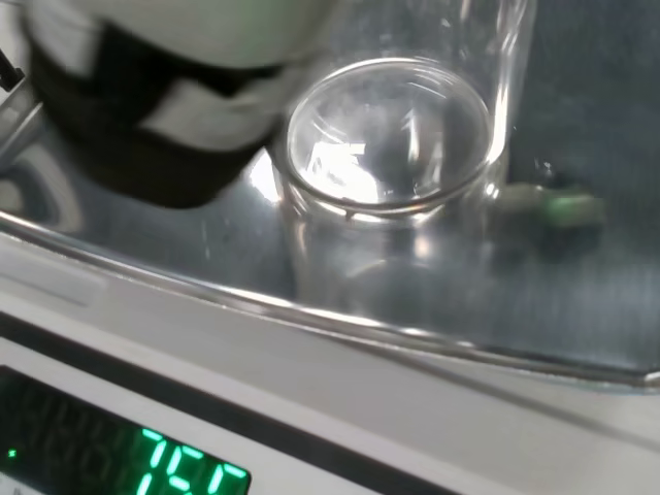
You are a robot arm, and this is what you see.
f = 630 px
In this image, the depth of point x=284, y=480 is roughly 174 millimeters.
